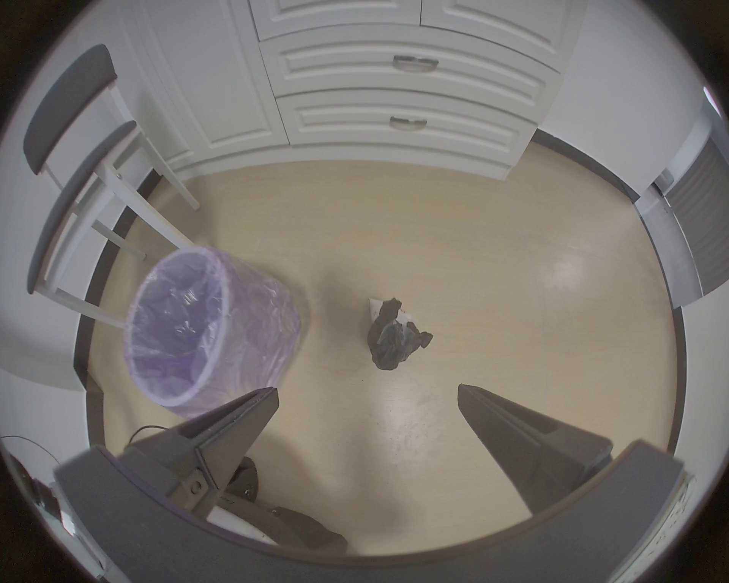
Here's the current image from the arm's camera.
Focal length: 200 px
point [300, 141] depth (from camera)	0.561m
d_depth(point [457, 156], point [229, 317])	0.359m
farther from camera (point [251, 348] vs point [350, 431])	point [350, 431]
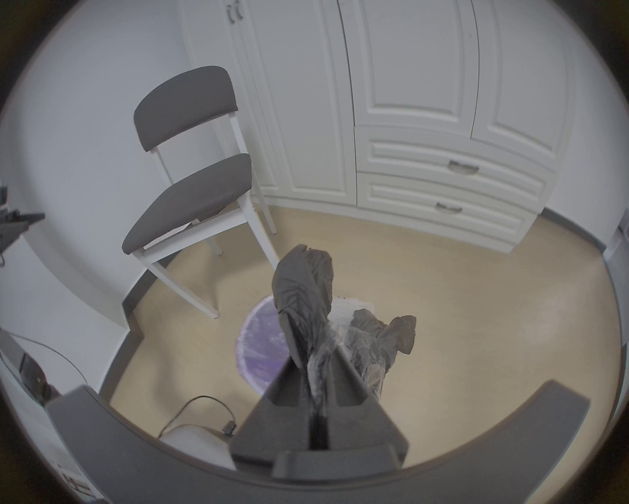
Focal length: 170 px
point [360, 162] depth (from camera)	0.615m
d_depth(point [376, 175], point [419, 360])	0.229m
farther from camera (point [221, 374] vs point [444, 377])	point [221, 374]
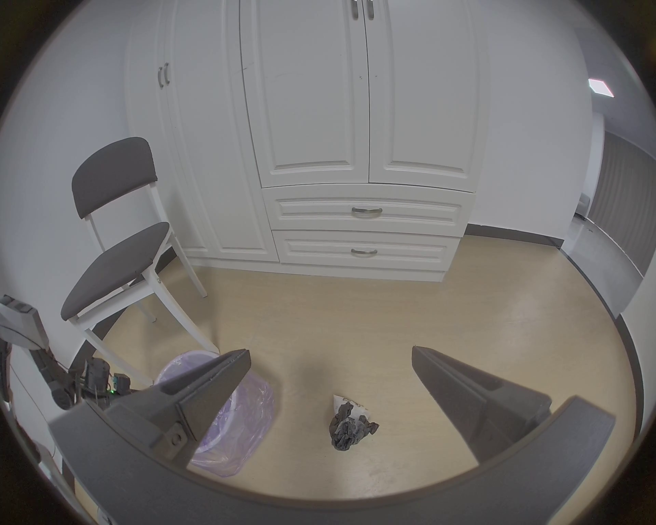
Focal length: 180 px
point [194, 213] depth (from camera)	0.750m
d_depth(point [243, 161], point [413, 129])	0.141m
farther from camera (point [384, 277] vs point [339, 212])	point [384, 277]
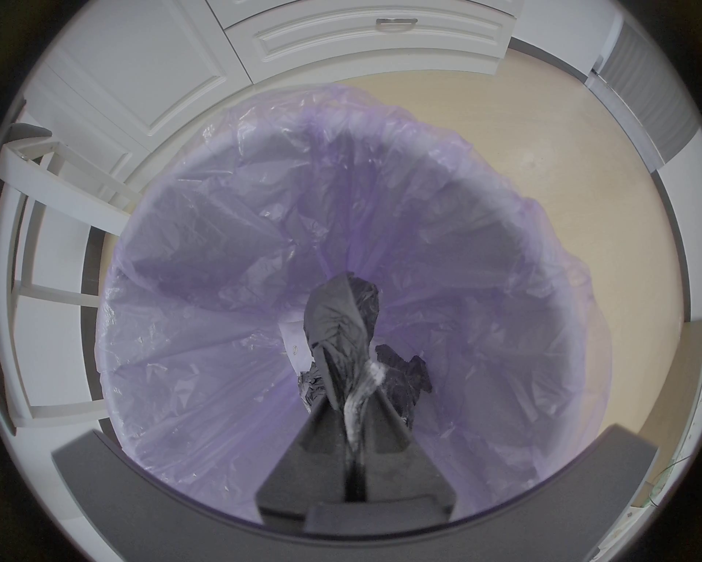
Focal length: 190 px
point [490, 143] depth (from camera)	0.304m
